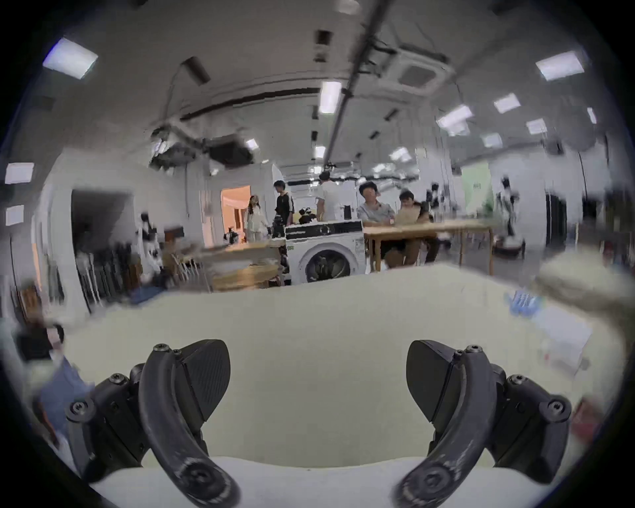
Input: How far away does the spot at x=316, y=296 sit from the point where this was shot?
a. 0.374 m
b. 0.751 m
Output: b.
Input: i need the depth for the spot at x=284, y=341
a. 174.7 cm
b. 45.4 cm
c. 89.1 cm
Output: b.
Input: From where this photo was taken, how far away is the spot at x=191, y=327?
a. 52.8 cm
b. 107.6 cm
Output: a.
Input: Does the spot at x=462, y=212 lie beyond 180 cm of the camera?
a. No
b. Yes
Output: b.
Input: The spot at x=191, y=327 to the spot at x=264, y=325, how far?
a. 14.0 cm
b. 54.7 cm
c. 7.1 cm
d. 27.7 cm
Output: d.
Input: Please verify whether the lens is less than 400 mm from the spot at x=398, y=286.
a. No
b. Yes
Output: a.
